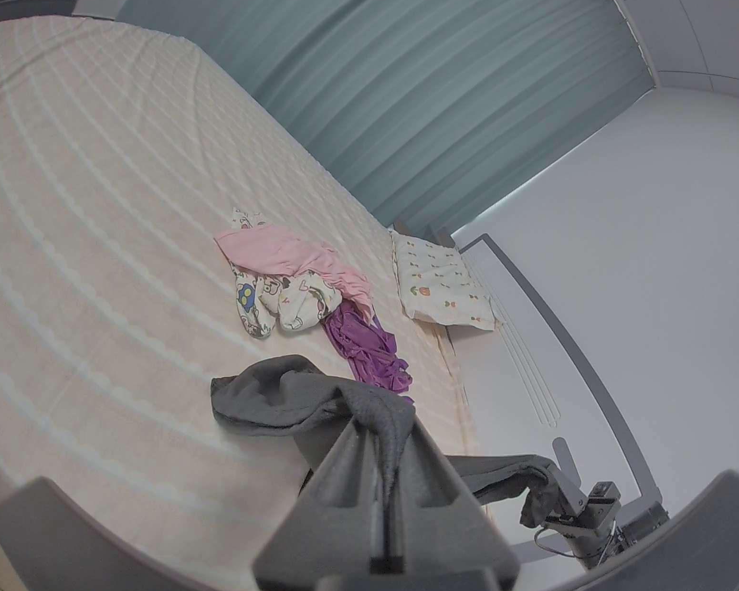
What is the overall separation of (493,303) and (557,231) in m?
0.510

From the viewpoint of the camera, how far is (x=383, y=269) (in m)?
0.987

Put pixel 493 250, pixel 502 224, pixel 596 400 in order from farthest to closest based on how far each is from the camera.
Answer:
pixel 502 224, pixel 493 250, pixel 596 400

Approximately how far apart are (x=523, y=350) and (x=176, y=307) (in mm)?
972

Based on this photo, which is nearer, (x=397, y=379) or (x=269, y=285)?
(x=269, y=285)

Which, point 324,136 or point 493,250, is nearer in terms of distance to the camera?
point 493,250

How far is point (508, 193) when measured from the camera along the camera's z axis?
5.040 feet

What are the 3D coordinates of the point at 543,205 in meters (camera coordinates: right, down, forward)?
(1.003, -0.516, 1.183)

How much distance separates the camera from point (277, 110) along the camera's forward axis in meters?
1.280

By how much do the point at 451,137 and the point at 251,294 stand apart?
5.064 feet

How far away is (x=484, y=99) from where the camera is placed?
1165 millimetres

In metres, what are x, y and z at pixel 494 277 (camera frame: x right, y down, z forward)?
(0.607, -0.084, 1.118)

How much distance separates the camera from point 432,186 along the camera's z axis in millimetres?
1568

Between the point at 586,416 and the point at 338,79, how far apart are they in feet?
6.314

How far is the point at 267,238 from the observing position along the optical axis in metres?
0.462

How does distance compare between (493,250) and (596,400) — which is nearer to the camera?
(596,400)

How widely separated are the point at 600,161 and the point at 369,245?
4.868 ft

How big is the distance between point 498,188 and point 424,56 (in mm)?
1003

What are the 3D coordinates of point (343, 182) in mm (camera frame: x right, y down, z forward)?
(-184, -753, 1560)

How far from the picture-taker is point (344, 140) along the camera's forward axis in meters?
1.394

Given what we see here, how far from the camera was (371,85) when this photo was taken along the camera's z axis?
3.862 ft

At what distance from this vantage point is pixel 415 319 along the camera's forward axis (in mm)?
954

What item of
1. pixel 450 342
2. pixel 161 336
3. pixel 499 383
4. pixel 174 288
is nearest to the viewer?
pixel 161 336
